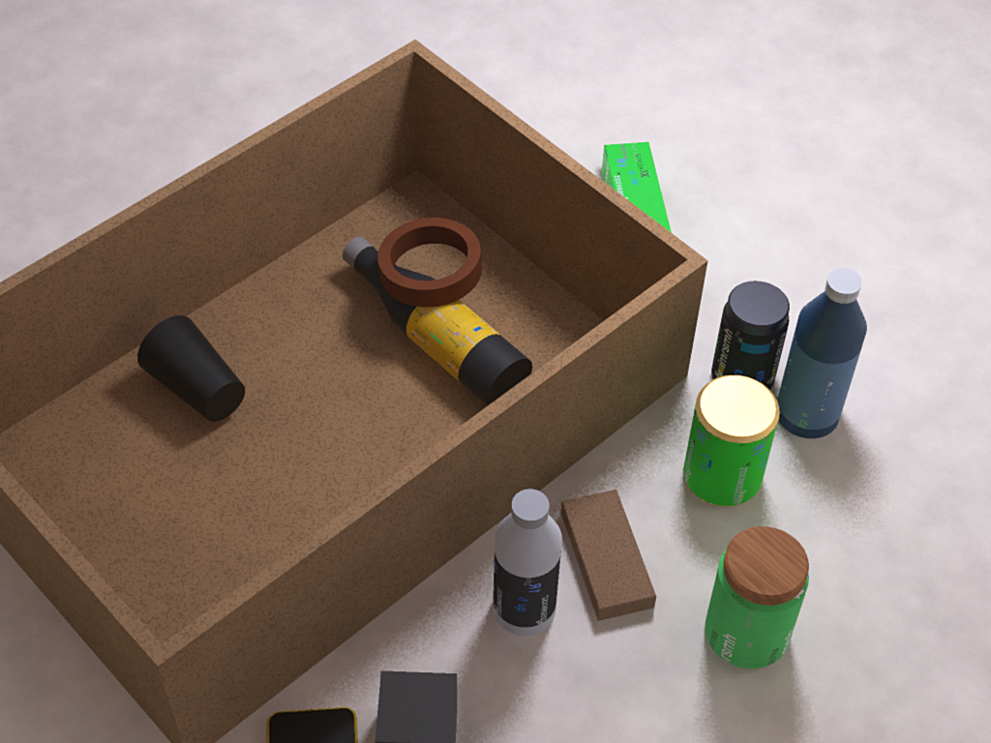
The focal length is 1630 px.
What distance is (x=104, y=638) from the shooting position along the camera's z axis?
1.317 metres

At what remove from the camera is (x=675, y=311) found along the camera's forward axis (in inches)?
58.04

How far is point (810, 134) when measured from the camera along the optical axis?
180.2 centimetres

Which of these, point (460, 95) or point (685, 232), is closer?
point (460, 95)

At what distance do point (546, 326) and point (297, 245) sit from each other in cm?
27.7

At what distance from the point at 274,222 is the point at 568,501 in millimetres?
425

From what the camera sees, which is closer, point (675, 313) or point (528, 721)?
point (528, 721)

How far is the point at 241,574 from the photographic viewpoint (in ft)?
4.738

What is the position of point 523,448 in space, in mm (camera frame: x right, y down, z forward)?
(24, 67, 1424)

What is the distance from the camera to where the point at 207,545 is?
146.2 centimetres

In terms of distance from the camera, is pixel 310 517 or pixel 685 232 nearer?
pixel 310 517

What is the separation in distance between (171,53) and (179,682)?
0.879m

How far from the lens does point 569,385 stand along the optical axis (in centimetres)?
141.2

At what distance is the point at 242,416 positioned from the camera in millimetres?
1550

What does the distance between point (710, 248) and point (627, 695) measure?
52.4 centimetres

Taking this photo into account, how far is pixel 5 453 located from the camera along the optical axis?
4.987ft

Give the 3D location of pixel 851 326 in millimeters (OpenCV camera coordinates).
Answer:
(314, -40, 1433)
